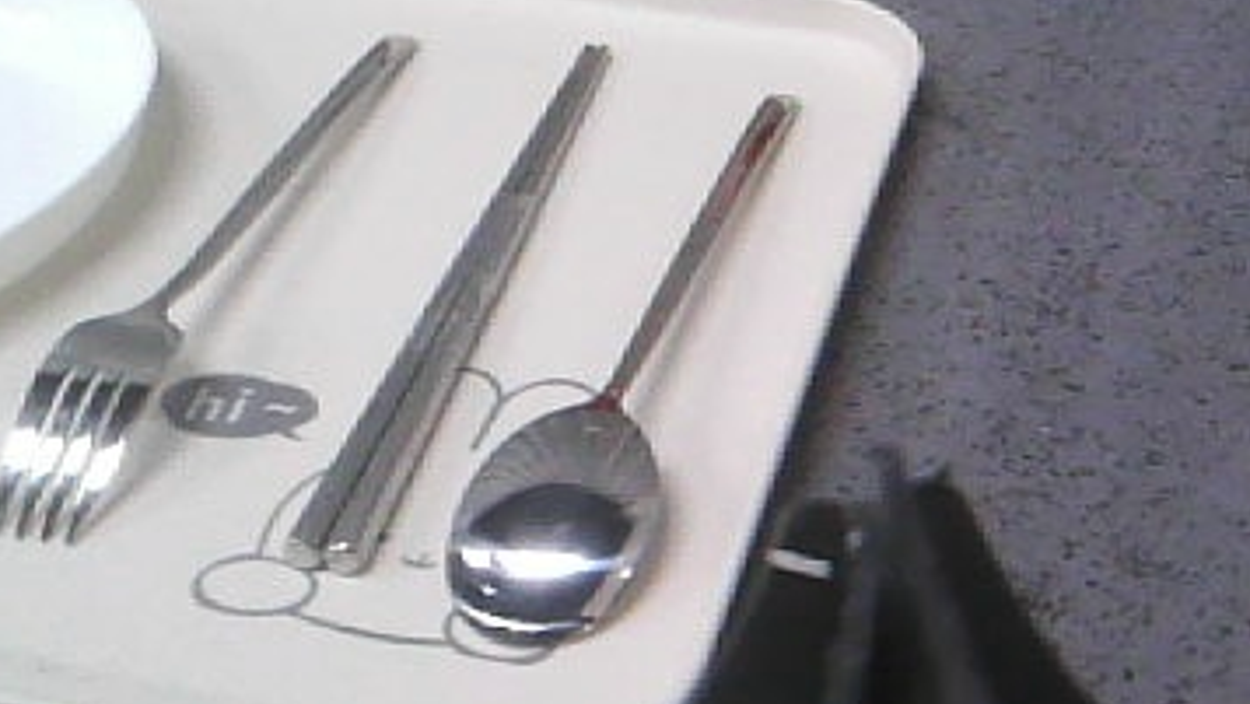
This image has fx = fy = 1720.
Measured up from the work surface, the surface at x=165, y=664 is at 0.0 inches.
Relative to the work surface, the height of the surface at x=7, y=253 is 0.6 inches.
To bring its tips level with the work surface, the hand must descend 5.9 inches.
